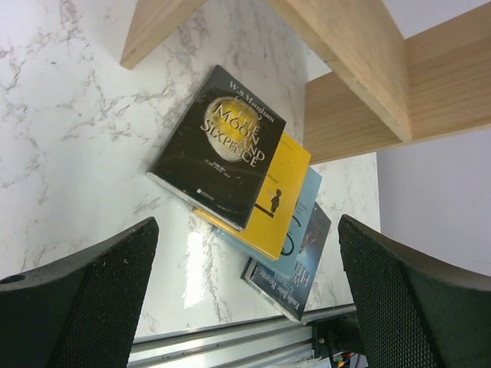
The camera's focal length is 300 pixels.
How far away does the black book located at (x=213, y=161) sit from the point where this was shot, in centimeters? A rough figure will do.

approx. 42 centimeters

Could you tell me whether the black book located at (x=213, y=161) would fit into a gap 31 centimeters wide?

yes

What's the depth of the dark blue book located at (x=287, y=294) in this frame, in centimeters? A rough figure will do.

approx. 50 centimeters

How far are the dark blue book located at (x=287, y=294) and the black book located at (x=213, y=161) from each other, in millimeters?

approx. 259 millimeters

